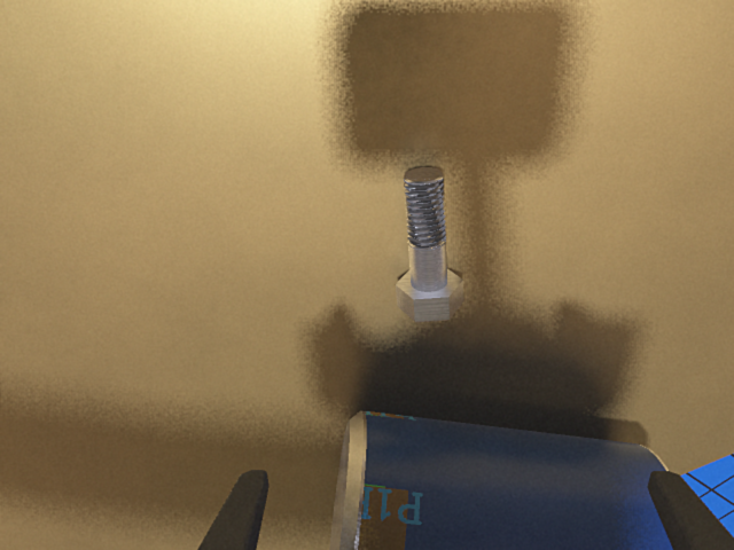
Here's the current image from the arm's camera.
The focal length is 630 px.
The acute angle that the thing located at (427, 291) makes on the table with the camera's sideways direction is 84 degrees.
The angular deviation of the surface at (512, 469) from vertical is 7 degrees.
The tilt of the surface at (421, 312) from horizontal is 0 degrees.
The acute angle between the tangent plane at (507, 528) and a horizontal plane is 53 degrees.
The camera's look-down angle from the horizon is 59 degrees.
